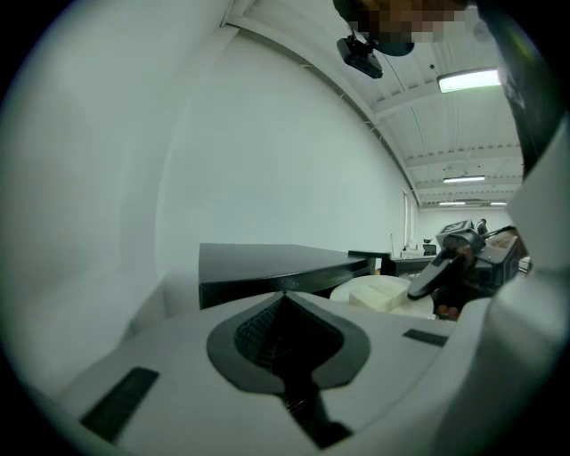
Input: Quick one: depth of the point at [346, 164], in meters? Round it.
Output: 1.07
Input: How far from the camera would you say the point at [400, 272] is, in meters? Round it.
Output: 0.25
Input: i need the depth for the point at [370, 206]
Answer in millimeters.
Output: 1317
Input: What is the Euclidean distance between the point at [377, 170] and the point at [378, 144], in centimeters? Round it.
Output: 59
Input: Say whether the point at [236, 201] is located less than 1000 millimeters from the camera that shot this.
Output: Yes.
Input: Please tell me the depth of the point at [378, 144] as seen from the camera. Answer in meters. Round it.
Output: 1.63
